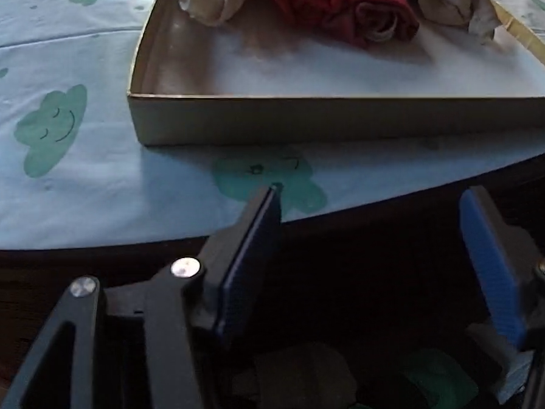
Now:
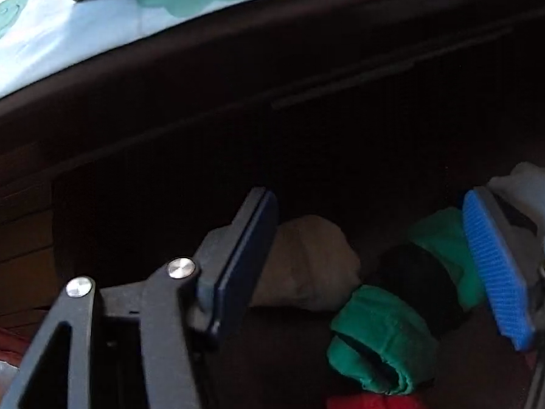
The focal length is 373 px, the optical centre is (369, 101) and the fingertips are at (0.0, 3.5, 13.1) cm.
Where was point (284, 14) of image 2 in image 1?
[349, 227]
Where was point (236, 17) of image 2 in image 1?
[310, 226]
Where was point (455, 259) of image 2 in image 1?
[433, 389]
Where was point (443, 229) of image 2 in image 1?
[426, 365]
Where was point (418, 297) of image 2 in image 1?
out of view
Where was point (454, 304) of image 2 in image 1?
out of view
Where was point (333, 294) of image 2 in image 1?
[333, 407]
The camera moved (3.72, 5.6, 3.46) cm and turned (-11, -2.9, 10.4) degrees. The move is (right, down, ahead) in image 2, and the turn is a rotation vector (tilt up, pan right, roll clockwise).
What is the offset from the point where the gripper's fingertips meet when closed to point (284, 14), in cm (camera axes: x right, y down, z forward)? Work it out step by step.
Same point in image 1: (349, 227)
Lens distortion: small
With the camera's turn undone = (349, 227) rotated by (11, 2.9, -10.4) degrees = (384, 151)
Parallax in y = 151 − 14 = 137 px
Pixels from centre = 151 − 101 = 50 px
Depth = (focal length × move down − pixels from centre × move ahead) ÷ parallax = (373 × 5.6 − 50 × 3.46) ÷ 137 = (2088.8 − 173) ÷ 137 = 1915.8 ÷ 137 = 14.0 cm
Right of the camera ≈ -3.3 cm
Down from the camera ≈ -3.4 cm
From the fingertips = (right, down, depth) − fingertips = (-3.3, -3.4, 14.0) − (0.0, 3.5, 13.1) = (-3.3, -6.9, 0.9) cm
Between the fingers? no
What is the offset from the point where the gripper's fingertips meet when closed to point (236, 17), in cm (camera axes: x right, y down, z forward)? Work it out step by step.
Same point in image 1: (310, 226)
Lens distortion: too large to triangulate
Estimated depth ≈ 12.5 cm
Right of the camera ≈ -4.8 cm
Down from the camera ≈ -3.0 cm
From the fingertips = (right, down, depth) − fingertips = (-4.8, -3.0, 12.5) − (0.0, 3.5, 13.1) = (-4.8, -6.5, -0.6) cm
Between the fingers? no
